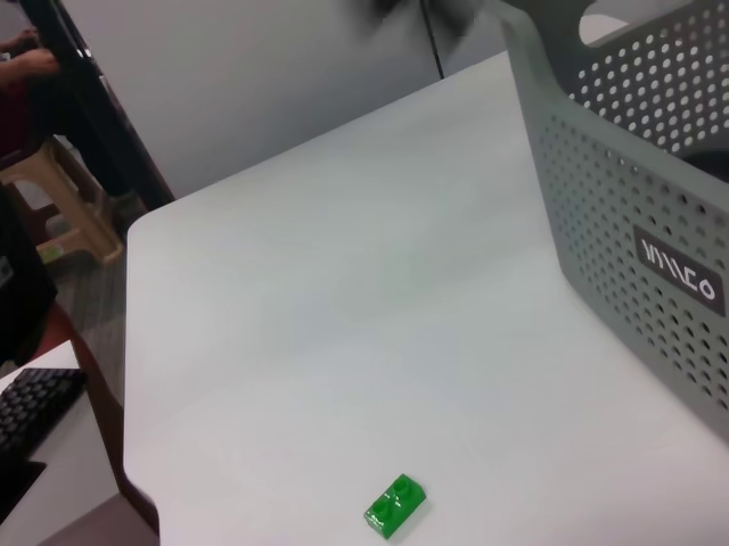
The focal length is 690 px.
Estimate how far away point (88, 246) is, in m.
2.327
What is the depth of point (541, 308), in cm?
45.8
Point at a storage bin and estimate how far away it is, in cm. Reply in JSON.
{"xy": [638, 217], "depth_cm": 31.2}
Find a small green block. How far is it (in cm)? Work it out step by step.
Position in the image: (393, 503)
Edge pixels: (383, 494), (407, 516)
Size in the image = sqrt((407 - 383)^2 + (516 - 494)^2) = 33 px
Real size ≈ 1.7 cm
Distance = focal length * real size / size in the image = 690 * 1.7 / 33 = 35.5 cm
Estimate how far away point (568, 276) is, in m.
0.446
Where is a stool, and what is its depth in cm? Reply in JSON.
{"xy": [68, 204], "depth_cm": 221.7}
